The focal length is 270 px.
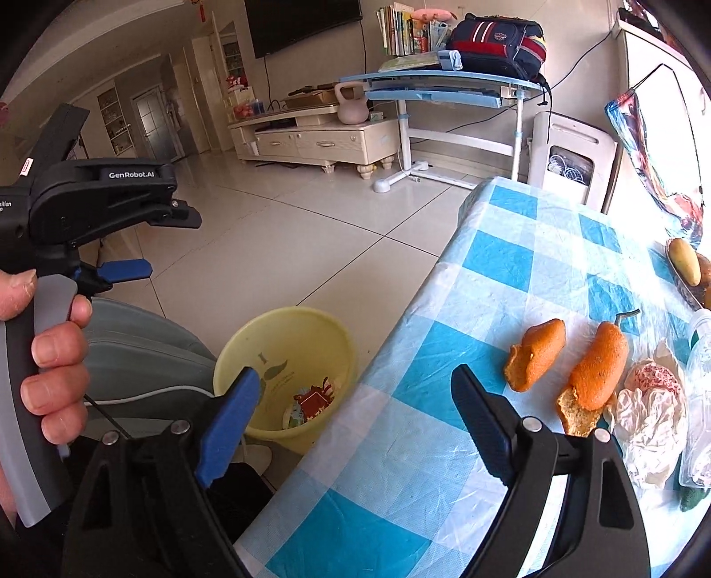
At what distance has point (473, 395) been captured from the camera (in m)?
0.087

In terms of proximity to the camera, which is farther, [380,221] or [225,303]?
[380,221]

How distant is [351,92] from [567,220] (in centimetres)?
140.9

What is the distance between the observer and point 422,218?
103.7 cm

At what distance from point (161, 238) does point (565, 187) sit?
7.023ft

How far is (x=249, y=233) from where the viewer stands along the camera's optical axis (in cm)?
116.4

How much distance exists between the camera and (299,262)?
0.940 metres

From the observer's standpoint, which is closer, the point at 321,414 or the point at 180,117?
the point at 321,414

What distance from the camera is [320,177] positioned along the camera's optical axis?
1.503 meters

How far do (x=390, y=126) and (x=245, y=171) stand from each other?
1317 millimetres

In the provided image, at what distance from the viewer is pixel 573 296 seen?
0.524 ft

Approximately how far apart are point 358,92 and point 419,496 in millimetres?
1608

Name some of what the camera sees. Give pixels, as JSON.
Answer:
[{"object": "crumpled white wrapper", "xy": [649, 414]}, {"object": "clear plastic bag", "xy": [700, 400]}]

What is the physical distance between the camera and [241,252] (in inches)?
41.60

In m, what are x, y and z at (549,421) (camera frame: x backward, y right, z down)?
(-0.107, 0.103, 0.065)

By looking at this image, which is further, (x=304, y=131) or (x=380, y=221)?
(x=304, y=131)

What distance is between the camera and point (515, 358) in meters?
0.125

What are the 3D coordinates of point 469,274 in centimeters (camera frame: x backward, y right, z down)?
(-18.7, 8.3, -1.8)
